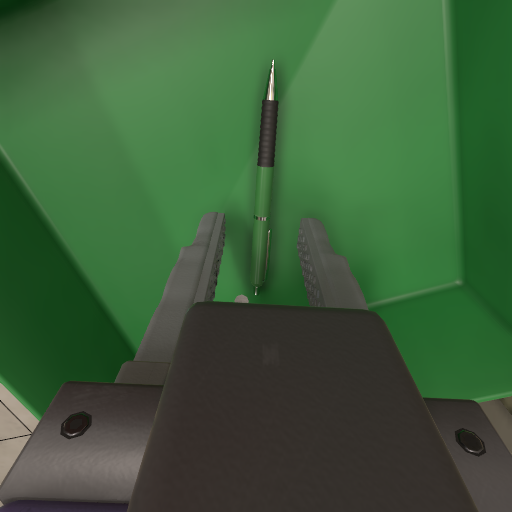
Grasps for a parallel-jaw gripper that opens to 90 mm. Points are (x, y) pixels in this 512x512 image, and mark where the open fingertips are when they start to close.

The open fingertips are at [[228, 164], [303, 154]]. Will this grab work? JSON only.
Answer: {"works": true}

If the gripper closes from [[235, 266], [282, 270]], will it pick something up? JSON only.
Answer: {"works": false, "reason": "off_balance"}

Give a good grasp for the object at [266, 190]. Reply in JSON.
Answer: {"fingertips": [[236, 194], [289, 196]]}

